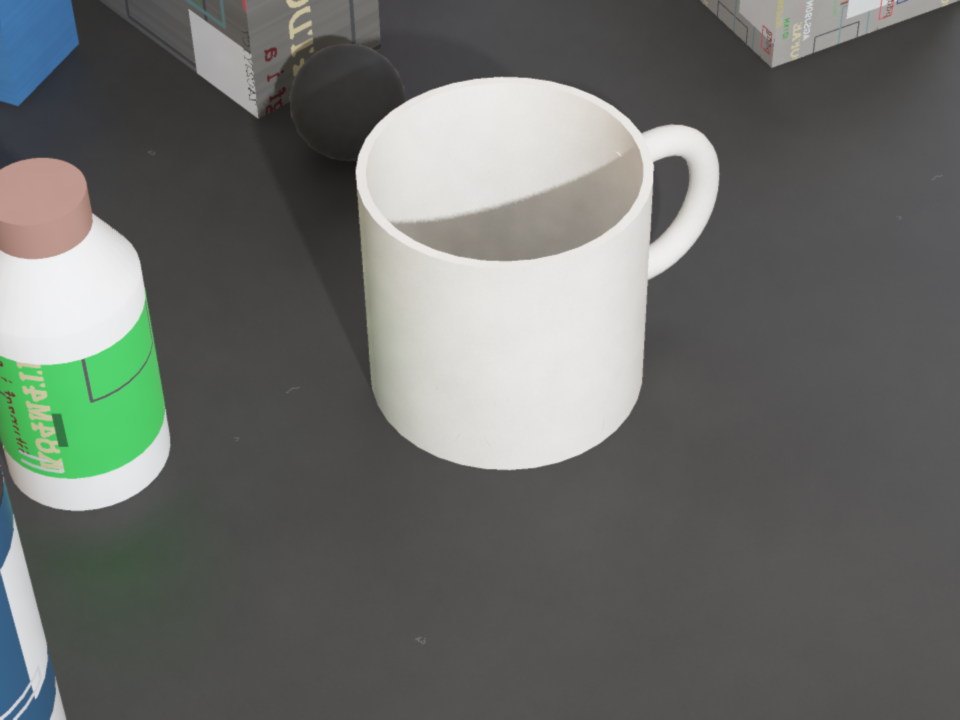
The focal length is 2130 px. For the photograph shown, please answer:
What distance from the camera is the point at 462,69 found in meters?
0.833

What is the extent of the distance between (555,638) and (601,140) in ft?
0.530

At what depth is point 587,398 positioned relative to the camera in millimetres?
671

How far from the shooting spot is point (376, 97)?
76.6cm

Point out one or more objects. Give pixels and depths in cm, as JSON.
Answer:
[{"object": "mug", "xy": [523, 323], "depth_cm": 63.8}]

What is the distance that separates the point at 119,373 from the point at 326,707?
0.118 meters

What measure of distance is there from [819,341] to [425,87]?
0.647 ft

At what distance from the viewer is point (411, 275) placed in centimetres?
63.6

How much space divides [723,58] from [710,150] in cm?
15.1

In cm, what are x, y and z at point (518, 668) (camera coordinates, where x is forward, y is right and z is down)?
(62.7, 1.1, 9.1)

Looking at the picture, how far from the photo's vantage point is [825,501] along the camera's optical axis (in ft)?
2.202

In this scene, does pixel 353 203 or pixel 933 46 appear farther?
pixel 933 46

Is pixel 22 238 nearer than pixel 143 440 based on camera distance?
Yes

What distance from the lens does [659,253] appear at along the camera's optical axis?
0.716 metres

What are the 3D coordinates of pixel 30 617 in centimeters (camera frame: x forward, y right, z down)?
(55.0, -11.6, 6.6)

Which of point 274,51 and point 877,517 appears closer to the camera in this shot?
point 877,517

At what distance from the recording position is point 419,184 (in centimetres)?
70.0

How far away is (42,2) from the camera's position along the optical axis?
0.813 metres
